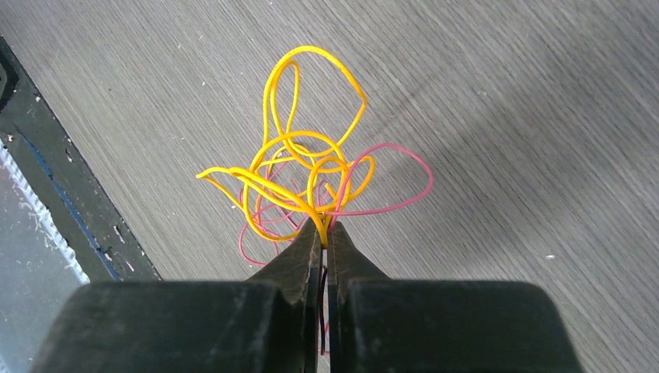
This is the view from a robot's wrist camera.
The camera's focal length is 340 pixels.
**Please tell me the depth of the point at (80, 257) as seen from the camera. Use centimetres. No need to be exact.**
37 cm.

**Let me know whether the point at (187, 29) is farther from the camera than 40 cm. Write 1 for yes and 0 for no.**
0

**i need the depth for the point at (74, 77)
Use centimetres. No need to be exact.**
31 cm.

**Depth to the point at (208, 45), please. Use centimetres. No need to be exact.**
24 cm.

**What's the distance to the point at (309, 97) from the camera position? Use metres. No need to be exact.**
0.22 m.

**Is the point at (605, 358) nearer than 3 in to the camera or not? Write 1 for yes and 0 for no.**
0

